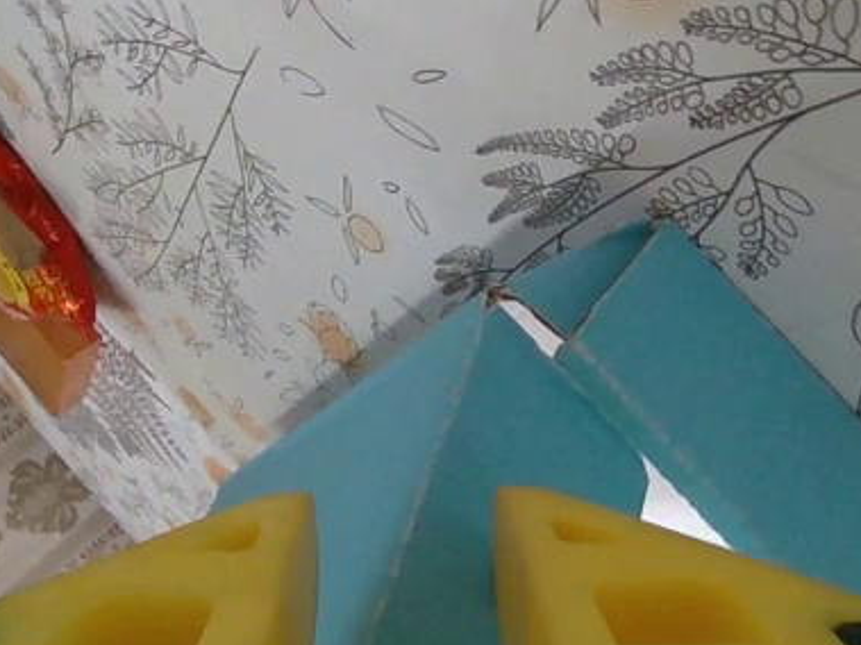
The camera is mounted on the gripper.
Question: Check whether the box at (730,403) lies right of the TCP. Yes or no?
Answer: Yes.

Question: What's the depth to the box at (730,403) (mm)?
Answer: 109 mm.

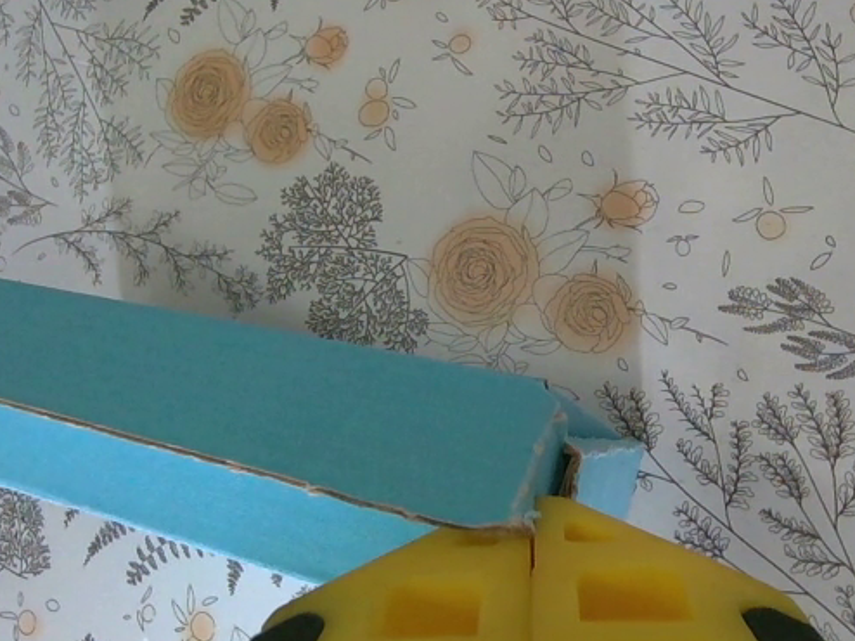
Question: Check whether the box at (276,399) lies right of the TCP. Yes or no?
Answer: No.

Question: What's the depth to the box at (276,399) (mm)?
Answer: 97 mm.

